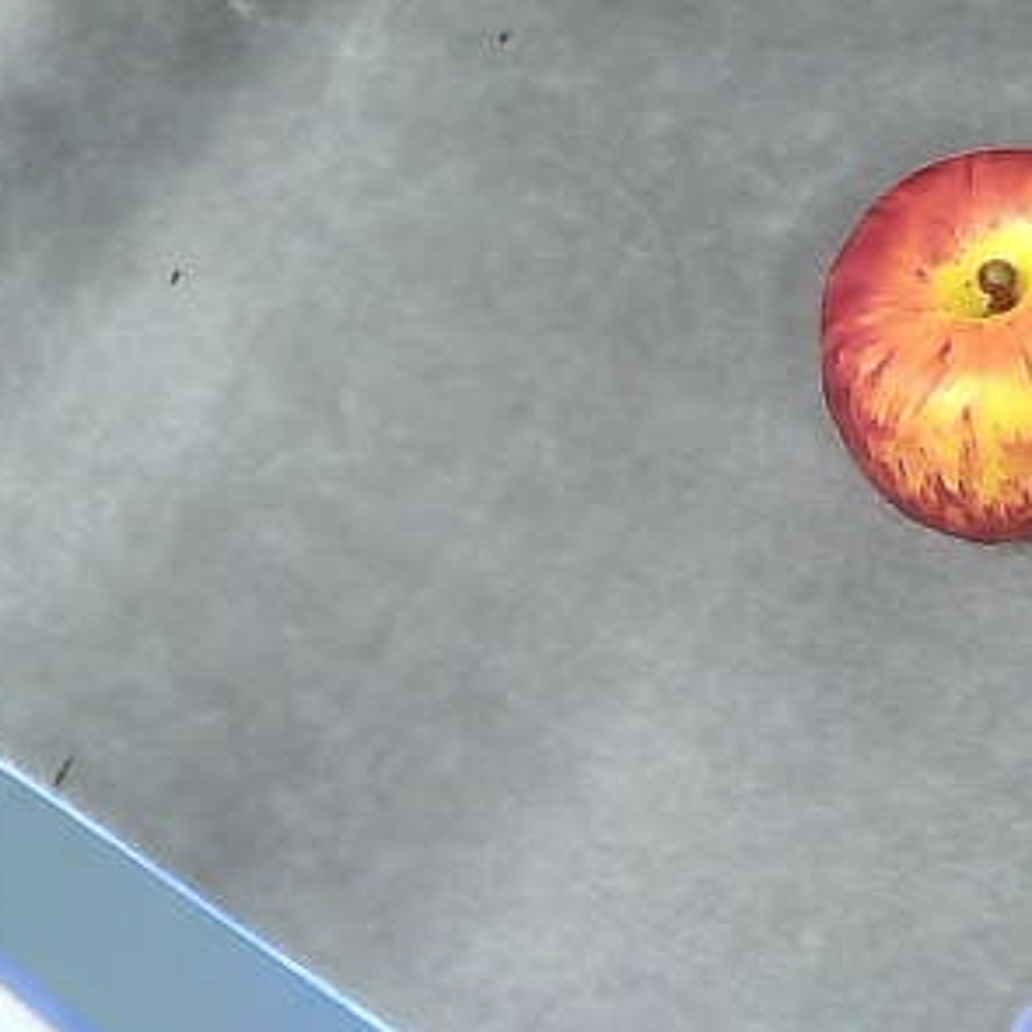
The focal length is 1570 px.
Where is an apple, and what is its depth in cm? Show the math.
Pixel: (1005, 341)
Edge pixels: (1004, 148), (1004, 540)
Span in the image = 540 - 148 = 392 px
Physical span ≈ 7.6 cm
Depth = focal length · physical span / span in the image = 1570 · 7.6 / 392 = 30.4 cm
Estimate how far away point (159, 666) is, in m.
0.447
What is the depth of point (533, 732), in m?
0.390
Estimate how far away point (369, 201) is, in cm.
46.2
